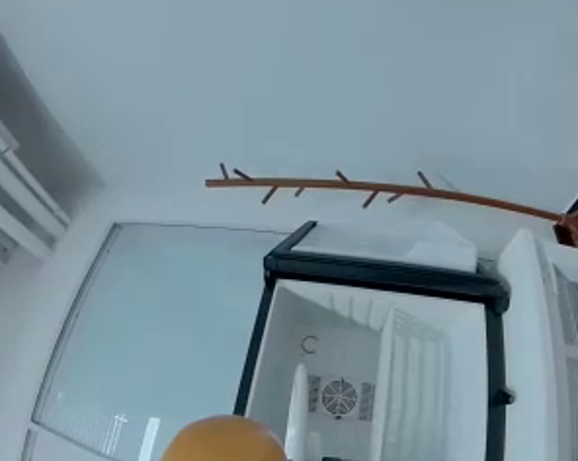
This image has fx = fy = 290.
Operator: distance camera the point at (282, 350)
Answer in a sentence.
Robot: It's about 59.7 cm away.
Operator: What depth does the camera see the point at (416, 397) at? Tell me briefly.
Robot: Roughly 54.7 cm.
Operator: From where the camera stands, is the point at (329, 358) or the point at (387, 202) closer? Tell me briefly.
Robot: Going with the point at (329, 358).
Operator: Is the point at (178, 157) out past 300 cm from the camera? Answer yes or no.
Robot: no
Operator: Compute the depth of the point at (248, 204) in camera coordinates. Answer in a sentence.
Robot: The depth is 139.9 cm.
